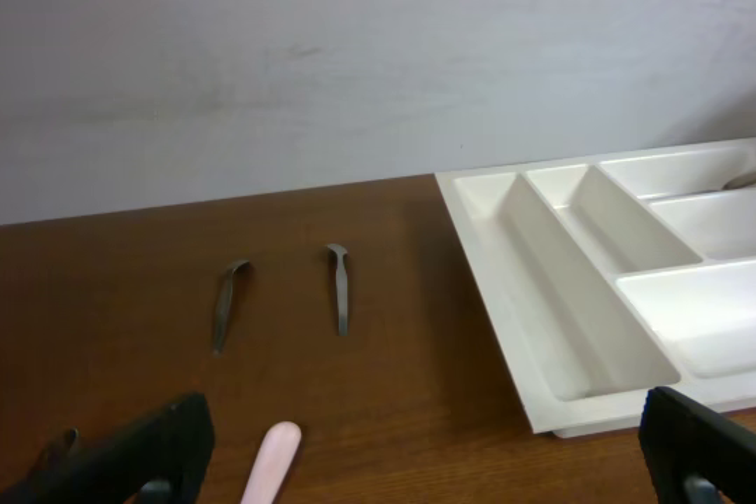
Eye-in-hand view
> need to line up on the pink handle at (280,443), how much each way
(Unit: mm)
90 left and 152 down
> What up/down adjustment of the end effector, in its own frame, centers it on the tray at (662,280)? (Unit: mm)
89 down
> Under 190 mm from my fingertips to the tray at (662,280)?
No
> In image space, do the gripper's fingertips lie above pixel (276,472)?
Yes
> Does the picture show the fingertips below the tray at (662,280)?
Yes
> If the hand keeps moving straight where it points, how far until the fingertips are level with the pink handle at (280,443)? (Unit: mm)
125
